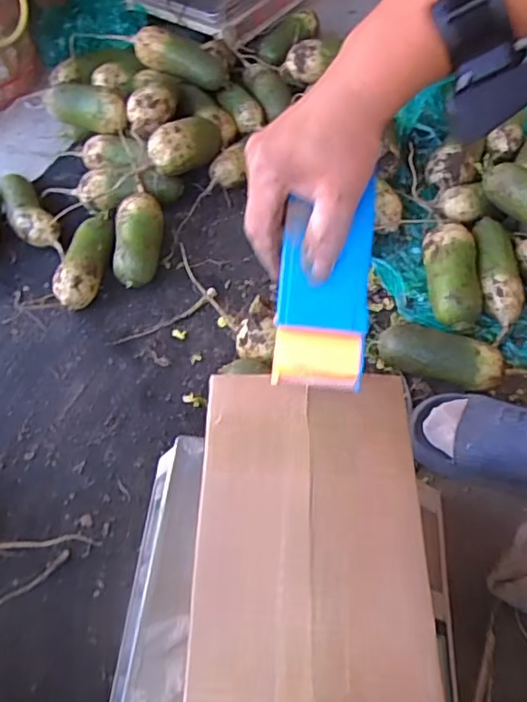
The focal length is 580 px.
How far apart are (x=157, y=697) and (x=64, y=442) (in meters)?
0.32

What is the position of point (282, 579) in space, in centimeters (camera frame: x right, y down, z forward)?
(1.1, 13.8, 37.1)

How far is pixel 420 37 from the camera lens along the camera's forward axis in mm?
312

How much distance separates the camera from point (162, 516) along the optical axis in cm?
59.0

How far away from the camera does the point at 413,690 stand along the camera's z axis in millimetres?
347

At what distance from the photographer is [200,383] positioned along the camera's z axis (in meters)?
0.77

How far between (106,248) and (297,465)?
1.808 feet

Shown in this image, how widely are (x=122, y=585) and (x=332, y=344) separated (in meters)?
0.41

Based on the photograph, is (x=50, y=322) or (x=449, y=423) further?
(x=50, y=322)

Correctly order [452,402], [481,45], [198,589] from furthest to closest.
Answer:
[452,402], [198,589], [481,45]

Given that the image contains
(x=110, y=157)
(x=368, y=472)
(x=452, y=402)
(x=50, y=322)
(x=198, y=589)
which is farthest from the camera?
(x=110, y=157)

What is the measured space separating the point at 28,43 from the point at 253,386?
0.89 meters

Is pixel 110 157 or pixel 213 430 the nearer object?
pixel 213 430

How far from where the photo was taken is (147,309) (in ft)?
2.73

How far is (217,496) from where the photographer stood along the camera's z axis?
40.0 centimetres

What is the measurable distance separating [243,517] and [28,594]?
372 millimetres

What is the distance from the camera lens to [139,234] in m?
0.82

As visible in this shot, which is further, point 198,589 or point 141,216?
point 141,216

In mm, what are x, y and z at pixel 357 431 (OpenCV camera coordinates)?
(68, 56, 426)

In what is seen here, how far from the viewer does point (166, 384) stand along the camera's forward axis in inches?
30.31

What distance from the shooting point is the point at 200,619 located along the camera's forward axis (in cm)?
36.7

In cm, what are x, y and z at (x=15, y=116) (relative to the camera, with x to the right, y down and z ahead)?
(-46.2, -43.7, 103.9)

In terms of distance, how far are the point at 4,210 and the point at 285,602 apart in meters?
0.78
